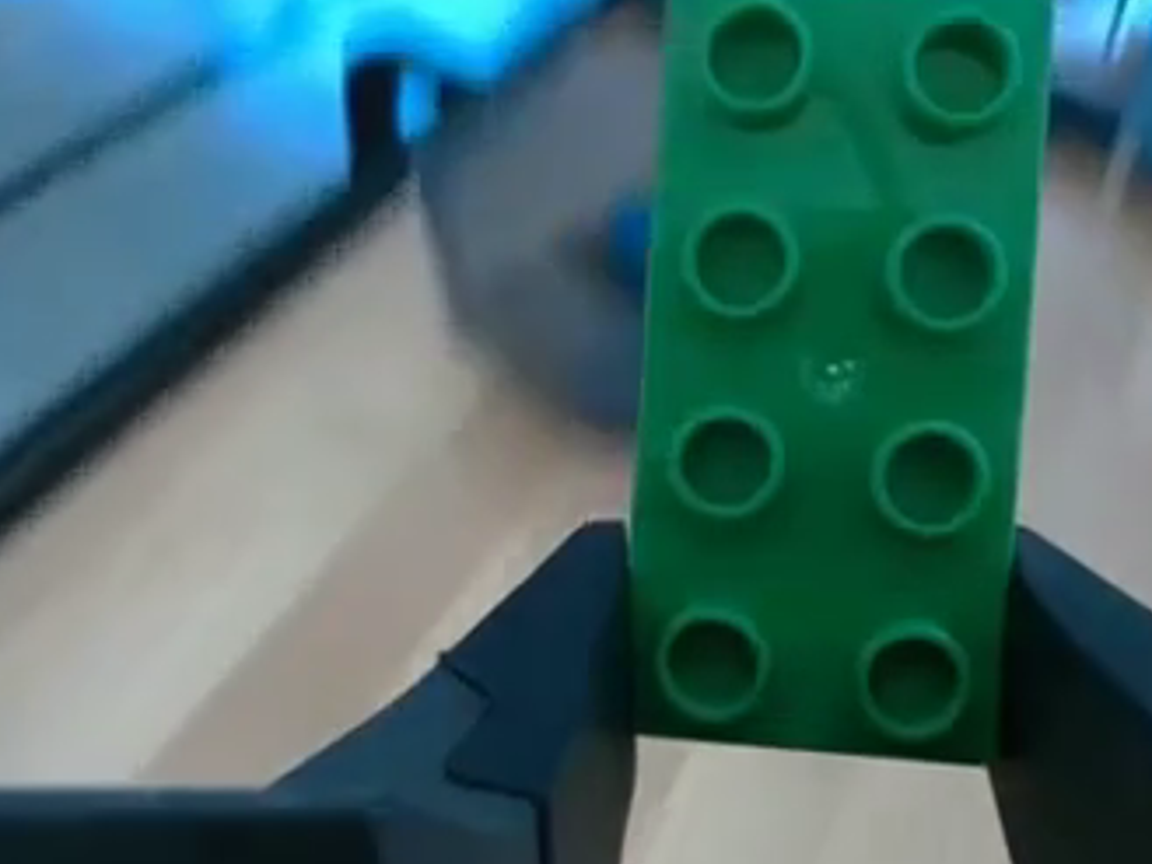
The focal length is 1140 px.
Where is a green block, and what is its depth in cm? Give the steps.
Location: (852, 92)
Endpoints: (647, 352), (1024, 380)
Size in pixels = sqrt((1024 - 647)**2 + (380 - 352)**2) = 378 px
True size ~ 3.0 cm
Distance = focal length * true size / size in pixels = 1140 * 3.0 / 378 = 9.0 cm
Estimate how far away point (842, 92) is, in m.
0.092
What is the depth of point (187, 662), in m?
0.369
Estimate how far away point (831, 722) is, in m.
0.092
